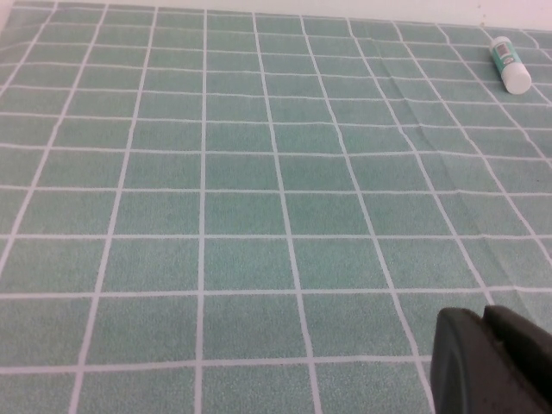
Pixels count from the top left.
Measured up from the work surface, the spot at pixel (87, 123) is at 0.0 cm.
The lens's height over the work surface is 20.1 cm.
